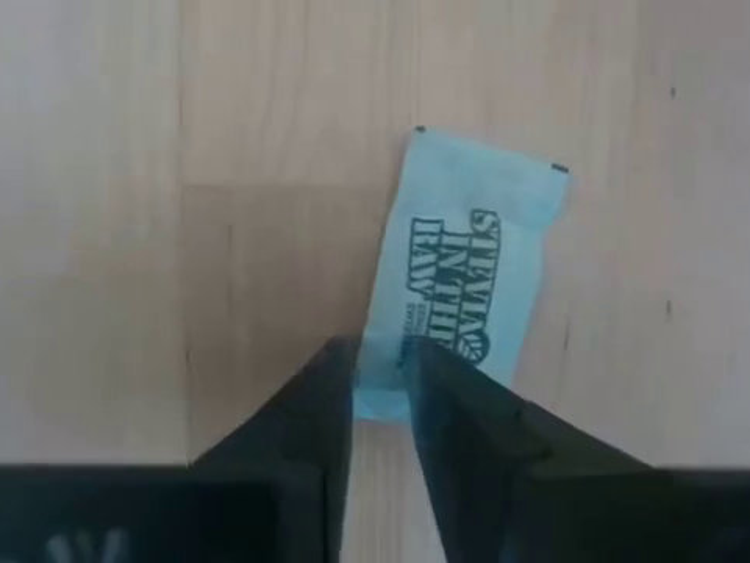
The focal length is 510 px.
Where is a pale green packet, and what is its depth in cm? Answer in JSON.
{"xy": [464, 297], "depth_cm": 9.8}
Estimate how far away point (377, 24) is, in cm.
8.9
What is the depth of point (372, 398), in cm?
10.0
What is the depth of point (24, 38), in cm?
8.4
